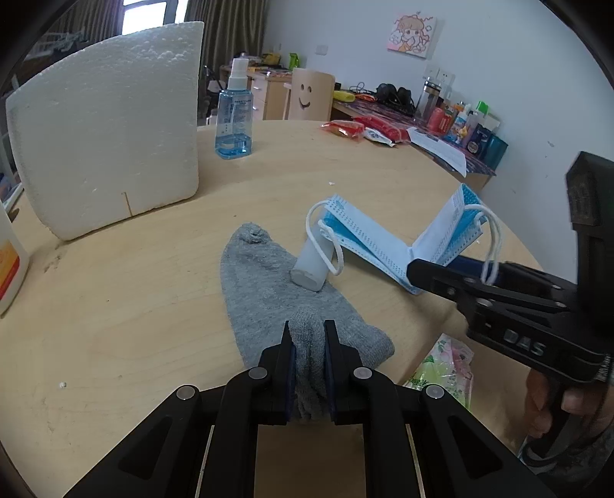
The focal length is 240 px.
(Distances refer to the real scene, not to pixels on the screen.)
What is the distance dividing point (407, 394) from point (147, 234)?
205mm

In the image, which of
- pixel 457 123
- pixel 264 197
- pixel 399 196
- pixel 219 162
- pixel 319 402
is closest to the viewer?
pixel 319 402

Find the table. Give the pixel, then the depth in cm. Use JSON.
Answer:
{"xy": [115, 307], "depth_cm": 11.8}

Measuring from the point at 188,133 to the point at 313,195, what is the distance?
0.136 meters

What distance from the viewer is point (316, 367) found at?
10.5 centimetres

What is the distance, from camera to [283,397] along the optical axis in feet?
0.230

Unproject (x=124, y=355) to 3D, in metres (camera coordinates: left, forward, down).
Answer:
(0.110, 0.101, 0.053)

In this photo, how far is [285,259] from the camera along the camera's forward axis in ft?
0.515

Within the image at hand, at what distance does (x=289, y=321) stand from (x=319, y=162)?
0.242 meters

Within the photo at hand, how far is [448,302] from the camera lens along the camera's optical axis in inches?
6.92

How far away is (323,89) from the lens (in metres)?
0.680

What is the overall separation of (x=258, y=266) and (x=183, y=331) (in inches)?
2.52

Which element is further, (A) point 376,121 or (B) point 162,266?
(A) point 376,121

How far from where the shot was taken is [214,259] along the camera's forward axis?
160mm

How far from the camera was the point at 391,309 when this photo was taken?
16.1 cm

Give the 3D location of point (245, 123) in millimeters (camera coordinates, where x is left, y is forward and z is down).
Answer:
(77, 240, -173)

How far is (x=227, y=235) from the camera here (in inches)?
6.98

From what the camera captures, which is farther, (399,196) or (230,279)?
(399,196)

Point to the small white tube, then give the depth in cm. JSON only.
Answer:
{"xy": [313, 264], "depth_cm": 15.4}

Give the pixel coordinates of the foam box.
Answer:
(111, 126)
